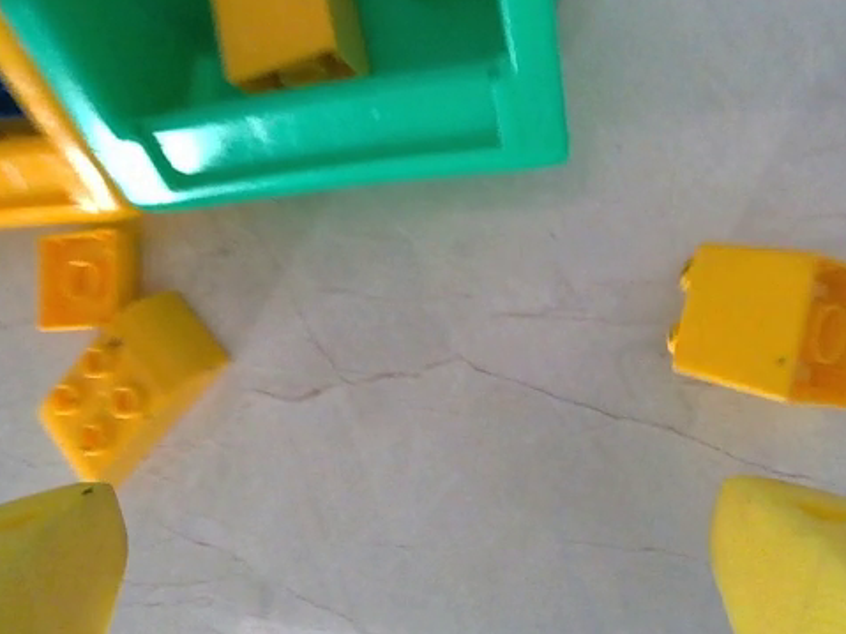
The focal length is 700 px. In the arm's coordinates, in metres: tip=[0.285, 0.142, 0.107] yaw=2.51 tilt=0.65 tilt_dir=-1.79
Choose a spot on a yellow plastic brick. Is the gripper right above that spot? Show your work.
Yellow plastic brick: pixel (778, 324)
Where the gripper would land: (521, 429)
Error right in the image ~ 0.059 m
Error up in the image ~ 0.026 m
Image right, in the arm's axes = (cos(yaw), sin(yaw)) = (cos(2.51), sin(2.51)) = (-0.807, 0.590)
Image up, in the arm's axes = (-sin(yaw), cos(yaw)) = (-0.590, -0.807)
Move = error right * image right + error up * image up = 0.059 * (-0.807, 0.590) + 0.026 * (-0.590, -0.807) = (-0.063, 0.014) m
New position = tip + move = (0.285, 0.142) + (-0.063, 0.014) = (0.222, 0.156) m
Distance to move = sqrt((-0.063)**2 + 0.014**2) = 0.065 m
Lined up (within 0.02 m)? 0.065 >= 0.02, so no
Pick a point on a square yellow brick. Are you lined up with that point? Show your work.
Square yellow brick: pixel (288, 23)
Where the gripper would land: (521, 429)
Error right in the image ~ -0.052 m
Error up in the image ~ 0.106 m
Image right, in the arm's axes = (cos(yaw), sin(yaw)) = (cos(2.51), sin(2.51)) = (-0.807, 0.590)
Image up, in the arm's axes = (-sin(yaw), cos(yaw)) = (-0.590, -0.807)
Move = error right * image right + error up * image up = -0.052 * (-0.807, 0.590) + 0.106 * (-0.590, -0.807) = (-0.021, -0.116) m
New position = tip + move = (0.285, 0.142) + (-0.021, -0.116) = (0.264, 0.026) m
Distance to move = sqrt((-0.021)**2 + (-0.116)**2) = 0.118 m
Lined up (within 0.02 m)? 0.118 >= 0.02, so no
